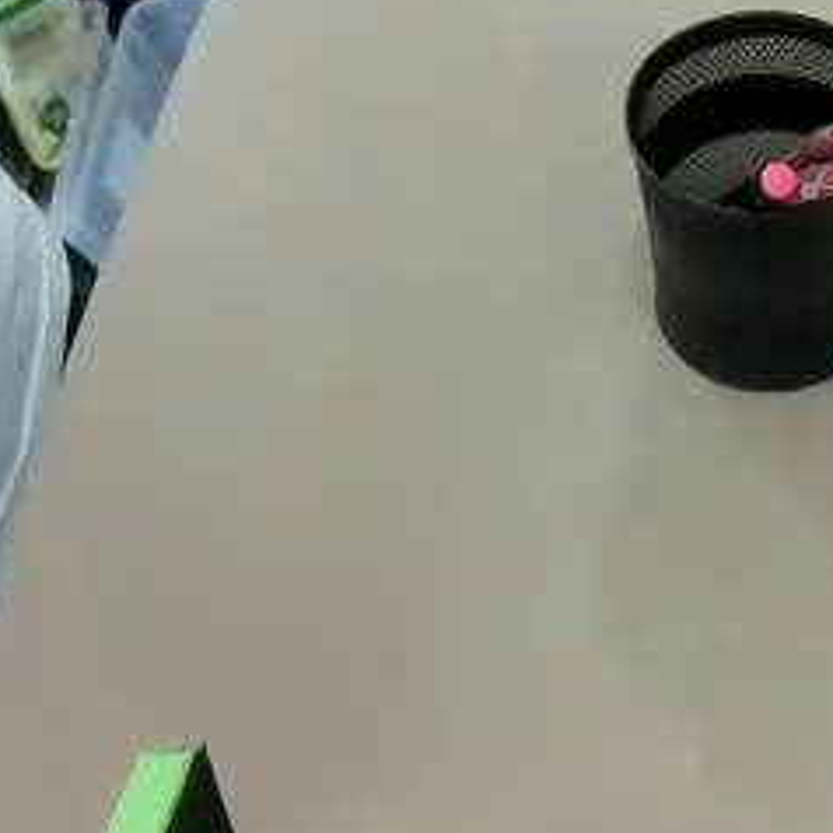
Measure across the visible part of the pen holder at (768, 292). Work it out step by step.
Actual span: about 12.6 cm
Edges: (763, 12), (763, 390)
Apparent span = 390 - 12 = 378 px
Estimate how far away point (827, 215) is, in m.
0.353
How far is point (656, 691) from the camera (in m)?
0.388
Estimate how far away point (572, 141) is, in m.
0.506
